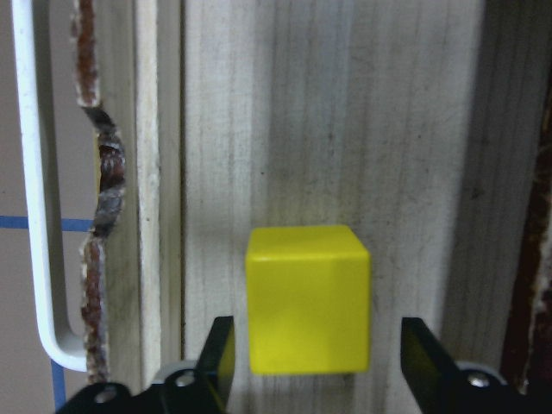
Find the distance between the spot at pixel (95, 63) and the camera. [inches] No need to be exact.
The camera is 5 inches from the spot at pixel (95, 63).
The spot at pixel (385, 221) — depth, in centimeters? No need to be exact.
Estimated at 20 centimeters.
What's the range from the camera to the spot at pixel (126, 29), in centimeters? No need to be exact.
Close to 14 centimeters.
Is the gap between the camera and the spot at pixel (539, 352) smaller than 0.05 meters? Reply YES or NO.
NO
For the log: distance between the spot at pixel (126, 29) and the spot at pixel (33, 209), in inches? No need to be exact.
Around 3 inches.
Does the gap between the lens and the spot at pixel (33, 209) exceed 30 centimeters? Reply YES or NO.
NO
